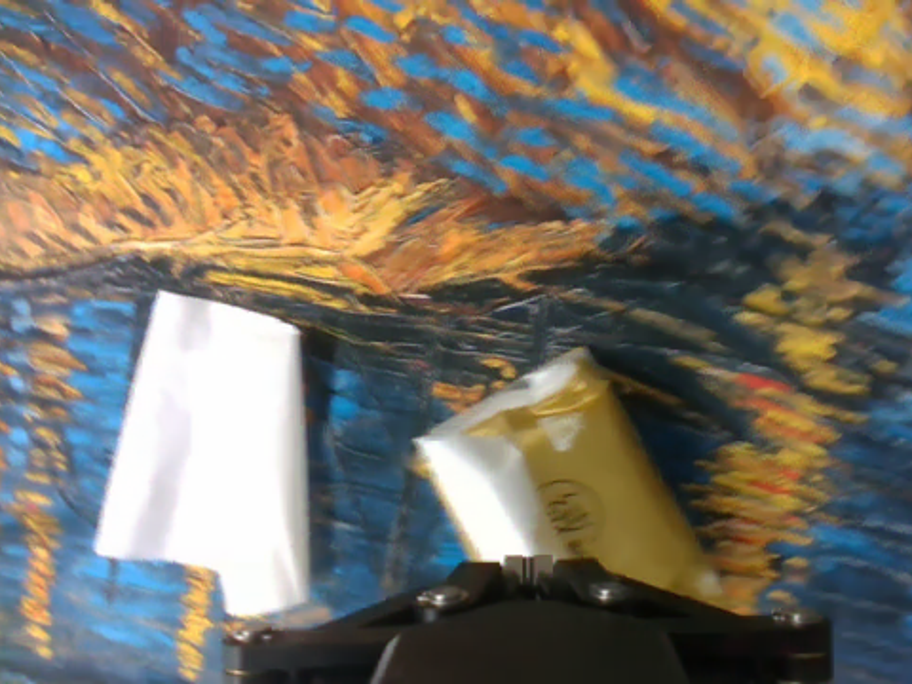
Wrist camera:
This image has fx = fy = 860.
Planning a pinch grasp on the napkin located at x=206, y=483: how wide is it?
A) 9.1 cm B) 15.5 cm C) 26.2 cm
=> A
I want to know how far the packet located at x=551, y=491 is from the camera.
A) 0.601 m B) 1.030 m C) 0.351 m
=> C
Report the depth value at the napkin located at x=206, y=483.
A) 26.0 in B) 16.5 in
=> B
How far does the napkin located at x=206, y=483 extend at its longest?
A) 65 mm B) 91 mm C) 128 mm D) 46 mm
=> C
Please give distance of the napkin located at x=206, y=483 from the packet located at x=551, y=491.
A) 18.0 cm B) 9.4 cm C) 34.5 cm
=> A
